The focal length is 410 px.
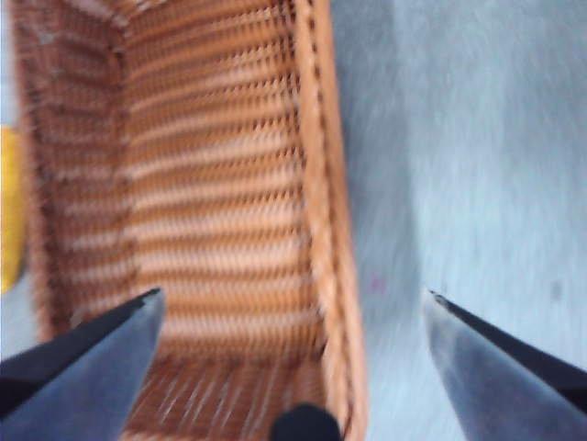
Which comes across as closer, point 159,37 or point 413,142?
point 413,142

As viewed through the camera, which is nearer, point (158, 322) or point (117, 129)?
point (158, 322)

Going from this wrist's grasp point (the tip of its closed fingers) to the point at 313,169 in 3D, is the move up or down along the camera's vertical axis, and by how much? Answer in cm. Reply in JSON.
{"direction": "up", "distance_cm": 4.9}

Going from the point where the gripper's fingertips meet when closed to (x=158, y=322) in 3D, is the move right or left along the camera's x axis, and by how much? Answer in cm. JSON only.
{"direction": "left", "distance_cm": 3.5}

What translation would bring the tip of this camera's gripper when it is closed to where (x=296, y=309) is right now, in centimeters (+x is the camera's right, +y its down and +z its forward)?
(-0.2, 2.9, 11.6)

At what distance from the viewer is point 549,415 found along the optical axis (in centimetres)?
5.4

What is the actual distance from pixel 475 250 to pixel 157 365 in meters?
0.207

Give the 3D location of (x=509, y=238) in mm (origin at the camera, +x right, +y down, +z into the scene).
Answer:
(110, 10, 220)

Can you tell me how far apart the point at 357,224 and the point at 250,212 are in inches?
2.56

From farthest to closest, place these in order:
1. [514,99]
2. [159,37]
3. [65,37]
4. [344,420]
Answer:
[159,37], [65,37], [514,99], [344,420]

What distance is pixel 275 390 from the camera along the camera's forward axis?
236 millimetres

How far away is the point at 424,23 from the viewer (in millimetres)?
230

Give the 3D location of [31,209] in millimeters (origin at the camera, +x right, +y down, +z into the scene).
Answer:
(-152, -5, 235)

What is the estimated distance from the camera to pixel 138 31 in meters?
0.273

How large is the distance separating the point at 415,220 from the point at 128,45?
217 mm

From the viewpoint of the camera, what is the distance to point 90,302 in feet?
0.830

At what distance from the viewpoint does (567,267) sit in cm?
21.2

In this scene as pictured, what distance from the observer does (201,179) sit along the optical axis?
0.262 meters

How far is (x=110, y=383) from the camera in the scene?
5.7 cm

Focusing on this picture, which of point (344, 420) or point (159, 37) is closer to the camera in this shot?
point (344, 420)

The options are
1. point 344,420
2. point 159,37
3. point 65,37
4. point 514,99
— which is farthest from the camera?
point 159,37

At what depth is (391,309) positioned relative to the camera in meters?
0.240

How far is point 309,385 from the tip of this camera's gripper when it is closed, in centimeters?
11.8

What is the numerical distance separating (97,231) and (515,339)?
248 millimetres

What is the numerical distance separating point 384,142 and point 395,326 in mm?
106

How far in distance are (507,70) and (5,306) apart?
1.320ft

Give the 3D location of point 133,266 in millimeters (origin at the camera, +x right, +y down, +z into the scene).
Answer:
(-112, 32, 277)
